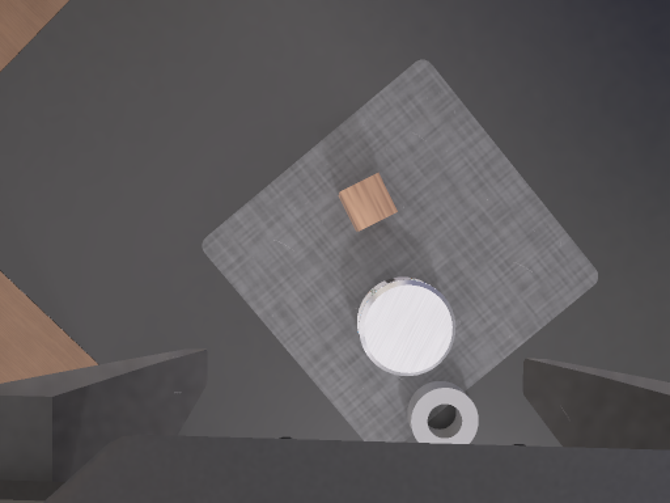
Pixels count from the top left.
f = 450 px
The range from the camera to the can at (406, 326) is 0.388 m.
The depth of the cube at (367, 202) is 0.381 m.
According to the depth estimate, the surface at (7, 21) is 1.036 m from the camera.
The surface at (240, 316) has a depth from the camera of 0.421 m.
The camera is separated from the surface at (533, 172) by 0.420 m.
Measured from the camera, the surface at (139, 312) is 0.419 m away.
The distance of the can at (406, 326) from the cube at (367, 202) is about 0.113 m.
